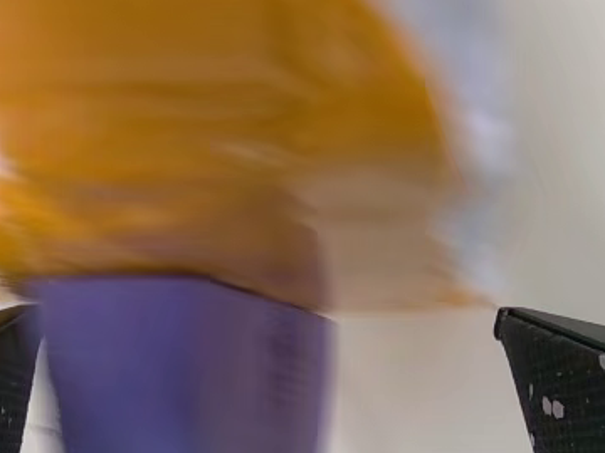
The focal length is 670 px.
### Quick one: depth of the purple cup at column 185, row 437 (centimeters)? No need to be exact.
8 centimeters.

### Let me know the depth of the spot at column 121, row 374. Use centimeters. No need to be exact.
8 centimeters.

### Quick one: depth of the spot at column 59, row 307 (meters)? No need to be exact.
0.08 meters.

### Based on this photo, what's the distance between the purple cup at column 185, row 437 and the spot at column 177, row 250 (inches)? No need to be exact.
1 inch.

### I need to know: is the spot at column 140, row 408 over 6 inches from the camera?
No.

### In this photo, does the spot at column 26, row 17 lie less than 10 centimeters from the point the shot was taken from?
Yes.

